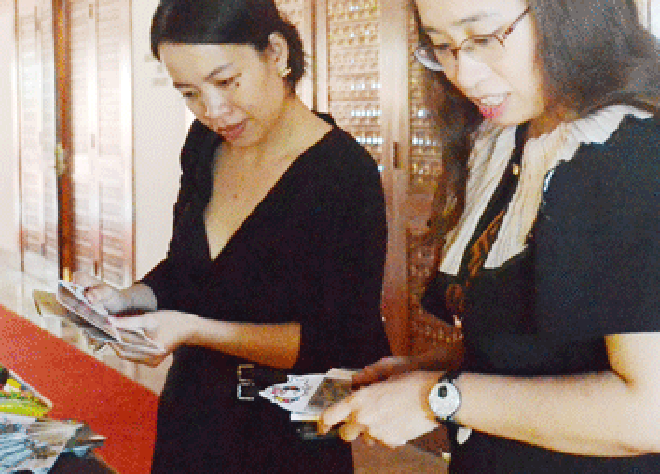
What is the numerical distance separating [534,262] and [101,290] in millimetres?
1217

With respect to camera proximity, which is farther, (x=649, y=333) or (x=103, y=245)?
(x=103, y=245)

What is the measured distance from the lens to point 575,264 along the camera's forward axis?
122 cm

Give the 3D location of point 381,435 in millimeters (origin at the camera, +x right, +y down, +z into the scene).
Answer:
(63, 246, 1394)

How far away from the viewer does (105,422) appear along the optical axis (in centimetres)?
541

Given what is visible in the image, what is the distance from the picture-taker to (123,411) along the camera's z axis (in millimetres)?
5635

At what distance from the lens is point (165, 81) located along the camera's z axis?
314 inches

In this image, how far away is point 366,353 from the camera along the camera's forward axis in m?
1.99

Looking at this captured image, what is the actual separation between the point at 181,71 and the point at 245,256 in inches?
13.9

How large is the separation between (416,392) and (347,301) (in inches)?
23.1

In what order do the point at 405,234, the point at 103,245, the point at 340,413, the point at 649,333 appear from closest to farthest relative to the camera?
the point at 649,333 → the point at 340,413 → the point at 405,234 → the point at 103,245

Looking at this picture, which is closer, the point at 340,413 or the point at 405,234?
the point at 340,413

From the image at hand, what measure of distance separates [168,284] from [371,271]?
0.50m

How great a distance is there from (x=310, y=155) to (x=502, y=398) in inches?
31.1

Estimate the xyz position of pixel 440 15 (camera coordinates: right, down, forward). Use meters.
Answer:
(0.13, -0.27, 1.35)

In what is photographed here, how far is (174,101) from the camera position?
307 inches

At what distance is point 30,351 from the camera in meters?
7.13

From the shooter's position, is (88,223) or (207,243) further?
(88,223)

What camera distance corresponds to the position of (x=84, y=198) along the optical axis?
984 centimetres

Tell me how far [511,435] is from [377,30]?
4.40 m

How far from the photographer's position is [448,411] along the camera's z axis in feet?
4.33

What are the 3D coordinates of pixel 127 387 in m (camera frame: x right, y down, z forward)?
(-1.13, 0.84, 6.19)

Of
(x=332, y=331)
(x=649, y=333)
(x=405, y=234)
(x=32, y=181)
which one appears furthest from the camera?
(x=32, y=181)
